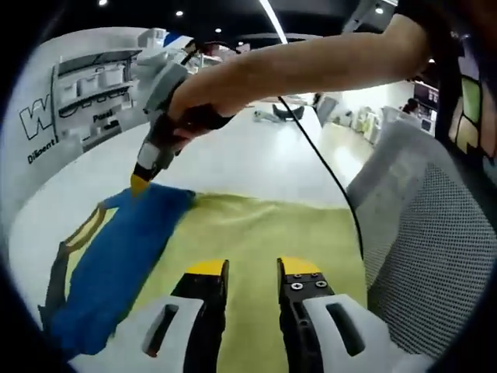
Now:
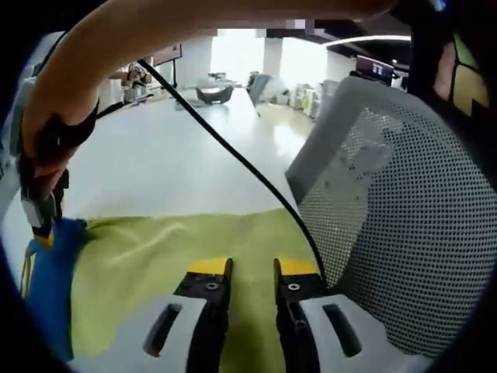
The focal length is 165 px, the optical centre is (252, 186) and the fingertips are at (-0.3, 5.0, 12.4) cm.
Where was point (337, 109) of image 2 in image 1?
[387, 147]
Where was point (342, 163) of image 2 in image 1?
[385, 189]
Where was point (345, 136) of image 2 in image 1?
[390, 169]
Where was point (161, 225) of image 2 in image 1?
[261, 205]
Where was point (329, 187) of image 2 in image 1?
[372, 209]
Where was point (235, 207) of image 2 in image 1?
[313, 203]
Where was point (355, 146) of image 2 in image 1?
[395, 177]
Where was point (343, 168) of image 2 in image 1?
[385, 193]
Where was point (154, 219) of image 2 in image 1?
[255, 200]
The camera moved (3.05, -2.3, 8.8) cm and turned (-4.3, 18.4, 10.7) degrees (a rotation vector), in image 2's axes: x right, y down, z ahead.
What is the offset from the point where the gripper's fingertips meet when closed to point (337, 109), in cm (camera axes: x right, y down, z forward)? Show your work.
Match in image 1: (387, 147)
Lens distortion: too large to triangulate
Depth ~ 16.7 cm
Right of the camera ~ 10.4 cm
Down from the camera ~ -9.3 cm
Offset = (right, down, depth) - fingertips = (10.4, -9.3, 16.7) - (-0.3, 5.0, 12.4) = (10.7, -14.3, 4.3) cm
Would closing now pinch that exact spot? no
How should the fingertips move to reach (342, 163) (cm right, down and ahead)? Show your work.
Match in image 1: (385, 189)
Lens distortion: too large to triangulate
Depth ~ 16.8 cm
Right of the camera ~ 10.4 cm
Down from the camera ~ -2.6 cm
Offset = (right, down, depth) - fingertips = (10.4, -2.6, 16.8) - (-0.3, 5.0, 12.4) = (10.7, -7.6, 4.4) cm
Would closing now pinch that exact spot? no
